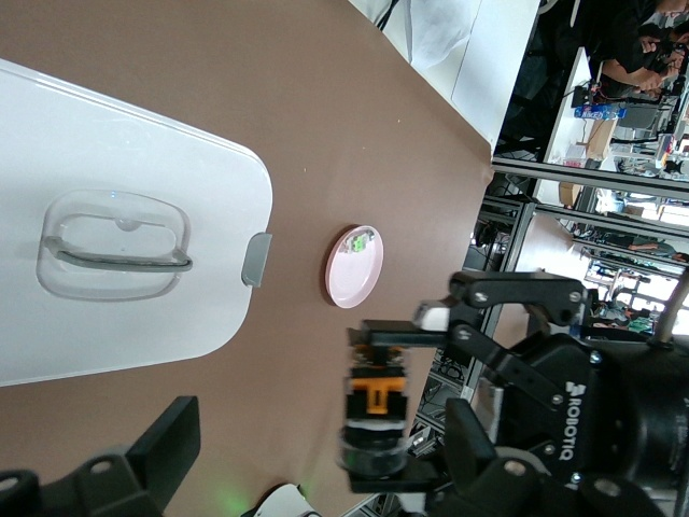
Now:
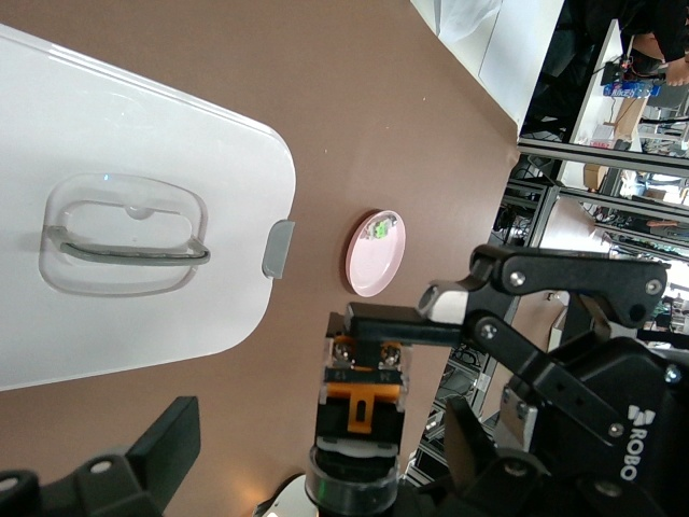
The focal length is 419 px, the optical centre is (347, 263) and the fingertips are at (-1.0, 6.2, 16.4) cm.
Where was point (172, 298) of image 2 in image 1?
[159, 303]
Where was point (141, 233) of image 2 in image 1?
[129, 243]
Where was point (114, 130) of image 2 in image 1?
[106, 152]
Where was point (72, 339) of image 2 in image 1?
[65, 340]
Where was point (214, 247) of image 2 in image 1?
[196, 256]
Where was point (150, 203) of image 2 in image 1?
[138, 216]
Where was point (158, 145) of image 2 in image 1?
[146, 165]
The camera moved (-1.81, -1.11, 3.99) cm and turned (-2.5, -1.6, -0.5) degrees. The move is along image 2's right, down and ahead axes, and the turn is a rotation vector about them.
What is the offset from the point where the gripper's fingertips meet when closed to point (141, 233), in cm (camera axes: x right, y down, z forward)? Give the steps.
In image 1: (129, 243)
Lens distortion: small, but the point shifts too little to triangulate reliably
Depth ≈ 33.3 cm
Right of the camera ≈ -16.6 cm
Down from the camera ≈ -2.4 cm
Offset = (right, down, depth) − fingertips = (-16.6, -2.4, 33.3) − (-1.0, 6.2, 16.4) = (-15.6, -8.6, 16.9) cm
Between the fingers? no
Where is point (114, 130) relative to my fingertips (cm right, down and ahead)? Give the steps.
In image 1: (106, 152)
Lens distortion: small
With the camera's turn undone = (106, 152) rotated by (2.5, 1.6, 0.5) degrees = (119, 132)
Shift in x = 119 − 114 = 5 px, too small to triangulate
Depth ≈ 29.4 cm
Right of the camera ≈ -16.6 cm
Down from the camera ≈ -9.4 cm
Offset = (right, down, depth) − fingertips = (-16.6, -9.4, 29.4) − (-1.0, 6.2, 16.4) = (-15.6, -15.6, 13.0) cm
Between the fingers? no
